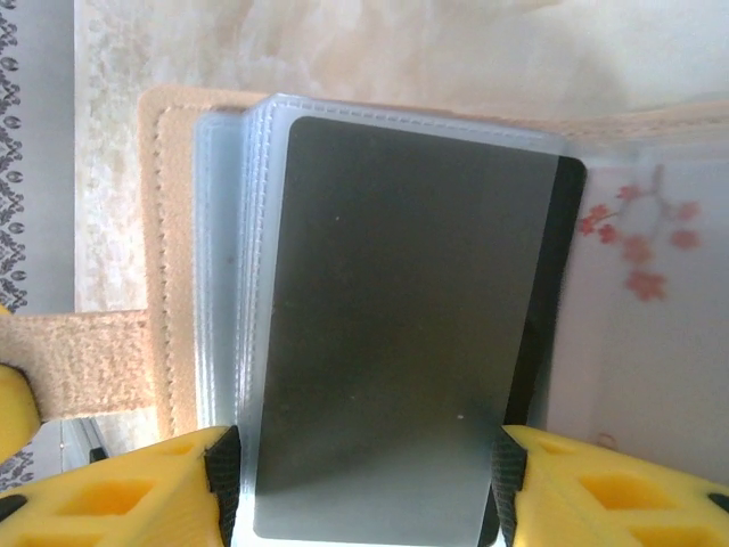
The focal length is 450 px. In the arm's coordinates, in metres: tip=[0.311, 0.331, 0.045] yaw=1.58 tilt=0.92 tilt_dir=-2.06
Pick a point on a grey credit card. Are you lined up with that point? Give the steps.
Grey credit card: pixel (387, 331)
Where the gripper would land if lowered straight down: (367, 447)
Error right in the image ~ 0.005 m
Error up in the image ~ 0.025 m
Image right, in the arm's axes = (cos(yaw), sin(yaw)) = (cos(1.58), sin(1.58)) = (-0.009, 1.000)
Image up, in the arm's axes = (-sin(yaw), cos(yaw)) = (-1.000, -0.009)
Move = error right * image right + error up * image up = 0.005 * (-0.009, 1.000) + 0.025 * (-1.000, -0.009) = (-0.025, 0.005) m
Target = tip + move = (0.311, 0.331) + (-0.025, 0.005) = (0.286, 0.336) m
Length of the move = sqrt((-0.025)**2 + 0.005**2) = 0.025 m
Lined up (within 0.02 m)? 0.025 >= 0.02, so no
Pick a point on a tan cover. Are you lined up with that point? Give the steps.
Tan cover: pixel (165, 228)
Where the gripper would land if lowered straight down: (367, 447)
Error right in the image ~ -0.019 m
Error up in the image ~ 0.045 m
Image right, in the arm's axes = (cos(yaw), sin(yaw)) = (cos(1.58), sin(1.58)) = (-0.009, 1.000)
Image up, in the arm's axes = (-sin(yaw), cos(yaw)) = (-1.000, -0.009)
Move = error right * image right + error up * image up = -0.019 * (-0.009, 1.000) + 0.045 * (-1.000, -0.009) = (-0.045, -0.019) m
Target = tip + move = (0.311, 0.331) + (-0.045, -0.019) = (0.266, 0.312) m
Length of the move = sqrt((-0.045)**2 + (-0.019)**2) = 0.049 m
Lined up (within 0.02 m)? 0.049 >= 0.02, so no
